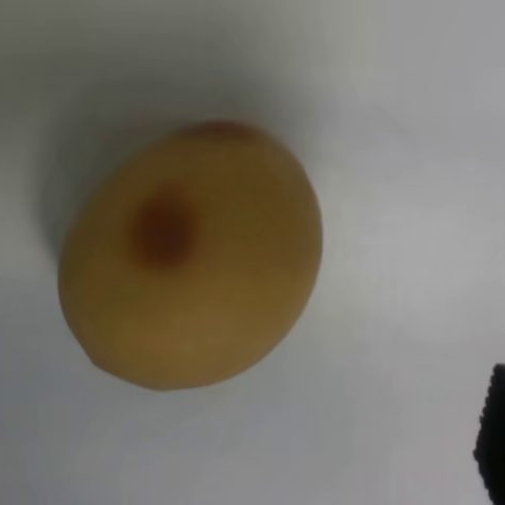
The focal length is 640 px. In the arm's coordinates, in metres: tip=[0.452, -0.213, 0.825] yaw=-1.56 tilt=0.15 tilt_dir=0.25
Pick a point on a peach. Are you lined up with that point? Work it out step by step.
Peach: at (189, 259)
Where the gripper would land: (218, 364)
Error right in the picture ≈ -0.007 m
Error up in the picture ≈ 0.024 m
Picture right, in the arm's axes = (cos(yaw), sin(yaw)) = (cos(-1.56), sin(-1.56)) = (0.011, -1.000)
Picture up, in the arm's axes = (-sin(yaw), cos(yaw)) = (1.000, 0.011)
Move = error right × picture right + error up × picture up = -0.007 × (0.011, -1.000) + 0.024 × (1.000, 0.011) = (0.024, 0.007) m
Target = tip + move = (0.452, -0.213) + (0.024, 0.007) = (0.476, -0.206) m
Distance to move = √(0.024² + 0.007²) = 0.025 m
Lined up (within 0.02 m)? 0.025 ≥ 0.02, so no
